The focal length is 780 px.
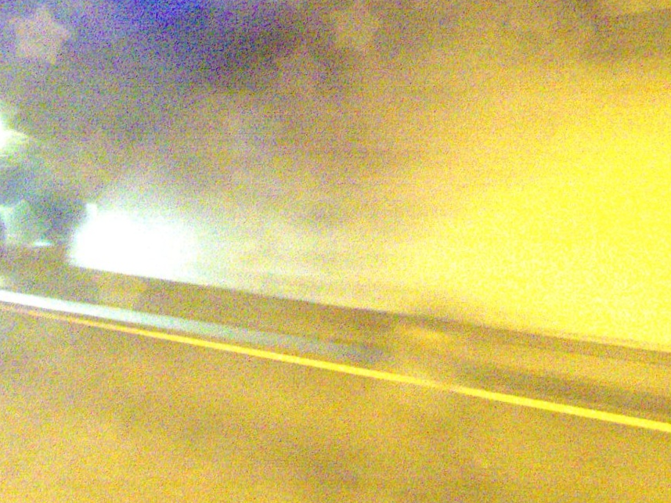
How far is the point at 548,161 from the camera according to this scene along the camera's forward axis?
7129 millimetres

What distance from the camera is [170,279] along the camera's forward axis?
11.0m

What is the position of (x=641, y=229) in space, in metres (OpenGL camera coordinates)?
(2.50, 0.18, -6.54)

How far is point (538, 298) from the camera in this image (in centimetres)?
711

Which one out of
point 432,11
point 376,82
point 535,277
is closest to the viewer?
point 535,277

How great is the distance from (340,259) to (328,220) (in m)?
0.49

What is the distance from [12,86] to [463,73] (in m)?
46.9

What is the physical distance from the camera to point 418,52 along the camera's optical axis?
7.97 m

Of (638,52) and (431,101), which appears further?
(431,101)

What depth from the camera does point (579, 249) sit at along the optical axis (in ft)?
22.7

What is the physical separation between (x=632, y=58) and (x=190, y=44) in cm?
691

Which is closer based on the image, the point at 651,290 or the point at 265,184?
the point at 651,290

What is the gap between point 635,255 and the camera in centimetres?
656

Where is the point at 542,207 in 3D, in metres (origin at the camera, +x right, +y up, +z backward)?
(1.88, 0.40, -7.18)

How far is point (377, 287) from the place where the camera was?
8.44 metres

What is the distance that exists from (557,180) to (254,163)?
13.7 ft

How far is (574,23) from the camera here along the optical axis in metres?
6.78

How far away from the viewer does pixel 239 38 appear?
995cm

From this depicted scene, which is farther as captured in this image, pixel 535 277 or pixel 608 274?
pixel 535 277

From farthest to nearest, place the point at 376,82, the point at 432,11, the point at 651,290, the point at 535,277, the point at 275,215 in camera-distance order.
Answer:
the point at 275,215 → the point at 376,82 → the point at 432,11 → the point at 535,277 → the point at 651,290

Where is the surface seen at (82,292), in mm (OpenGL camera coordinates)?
(-4176, -655, -12801)

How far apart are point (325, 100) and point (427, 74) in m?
1.48

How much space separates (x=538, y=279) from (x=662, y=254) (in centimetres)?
109
